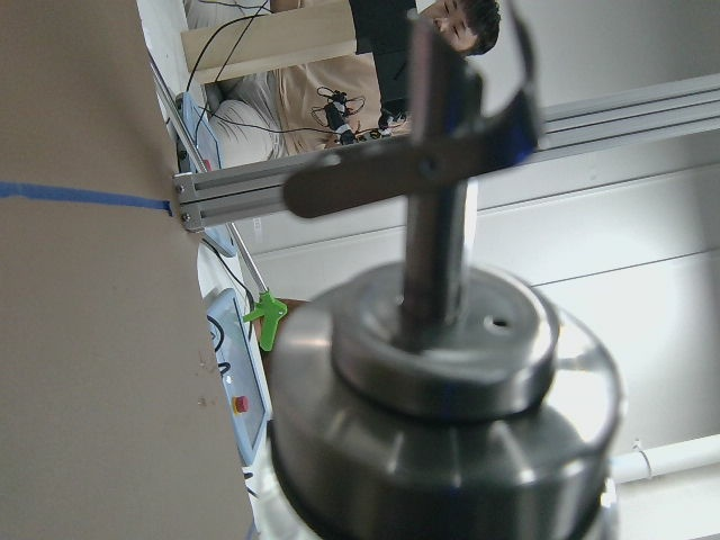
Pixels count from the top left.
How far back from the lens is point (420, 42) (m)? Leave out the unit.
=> 0.128
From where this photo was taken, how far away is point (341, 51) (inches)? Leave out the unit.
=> 49.4
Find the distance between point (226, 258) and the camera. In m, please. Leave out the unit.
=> 1.180
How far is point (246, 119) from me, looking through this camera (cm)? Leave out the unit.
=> 149.7
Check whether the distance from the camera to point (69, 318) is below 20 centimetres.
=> No.
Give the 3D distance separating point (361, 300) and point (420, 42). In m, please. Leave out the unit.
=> 0.074
